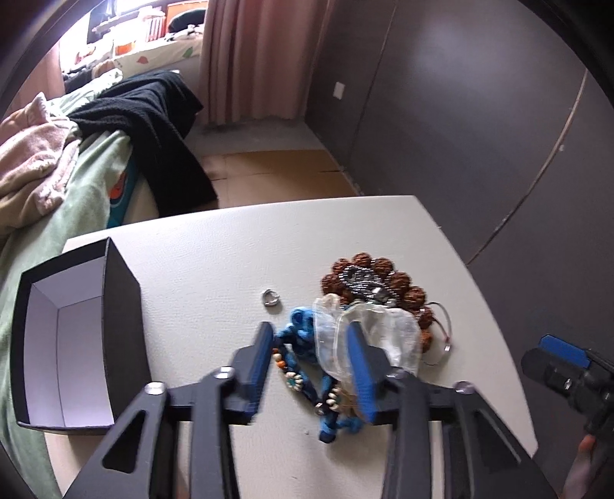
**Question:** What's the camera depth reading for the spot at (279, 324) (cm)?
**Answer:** 16.0 cm.

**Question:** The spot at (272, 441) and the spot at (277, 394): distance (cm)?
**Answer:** 3.2 cm.

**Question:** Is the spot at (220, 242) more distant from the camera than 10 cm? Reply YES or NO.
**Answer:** YES.

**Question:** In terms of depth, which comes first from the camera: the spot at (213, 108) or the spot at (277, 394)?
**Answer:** The spot at (277, 394).

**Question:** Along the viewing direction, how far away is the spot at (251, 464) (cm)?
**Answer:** 10.2 cm.

